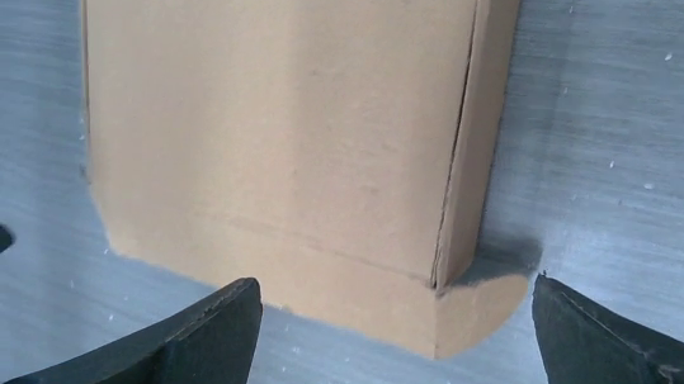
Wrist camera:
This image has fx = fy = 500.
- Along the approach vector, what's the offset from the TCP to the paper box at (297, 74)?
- 5.5 inches
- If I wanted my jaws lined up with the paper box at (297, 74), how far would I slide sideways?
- 2.0 inches left
